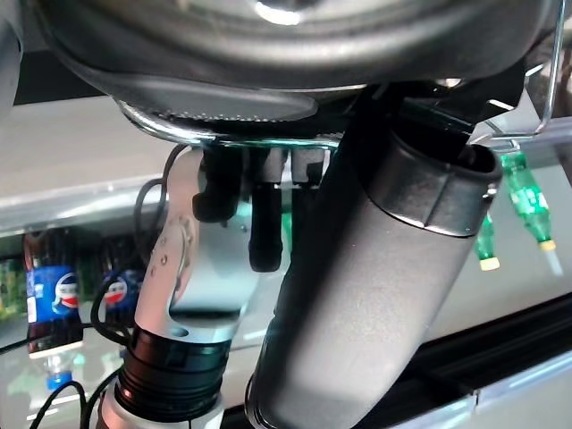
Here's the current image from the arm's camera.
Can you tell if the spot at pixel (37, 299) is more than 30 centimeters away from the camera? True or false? true
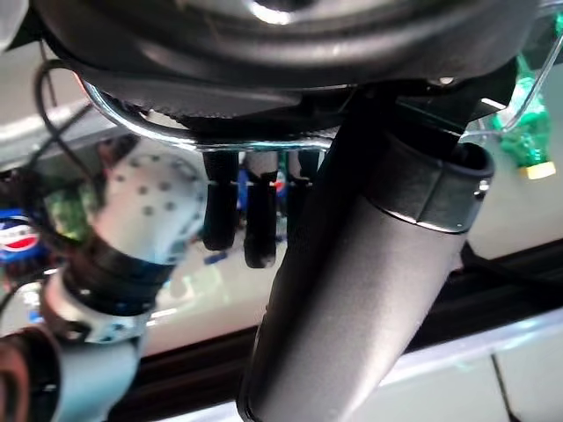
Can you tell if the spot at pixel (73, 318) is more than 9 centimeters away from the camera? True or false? true
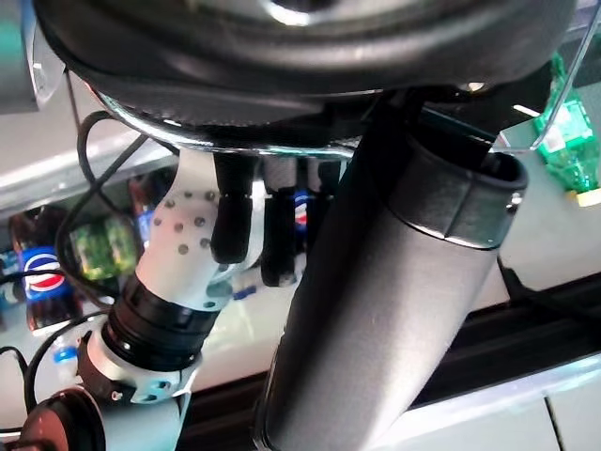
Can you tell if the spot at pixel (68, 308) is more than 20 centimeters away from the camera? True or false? true
